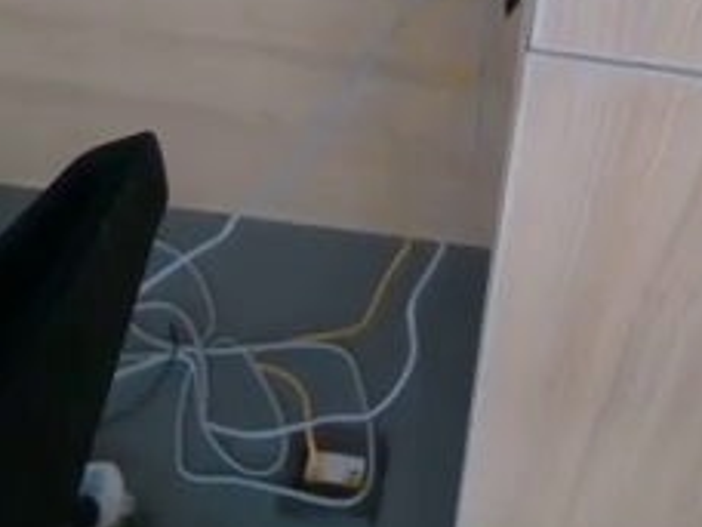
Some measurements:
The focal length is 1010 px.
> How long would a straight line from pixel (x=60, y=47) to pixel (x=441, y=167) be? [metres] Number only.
0.46
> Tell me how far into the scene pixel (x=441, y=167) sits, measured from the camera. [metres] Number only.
1.24
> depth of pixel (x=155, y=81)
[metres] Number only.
1.23
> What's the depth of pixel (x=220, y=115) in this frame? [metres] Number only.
1.25
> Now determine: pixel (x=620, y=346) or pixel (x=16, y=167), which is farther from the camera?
pixel (x=16, y=167)
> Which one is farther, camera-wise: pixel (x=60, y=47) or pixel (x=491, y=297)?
pixel (x=60, y=47)
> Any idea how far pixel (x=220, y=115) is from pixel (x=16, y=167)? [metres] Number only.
0.33
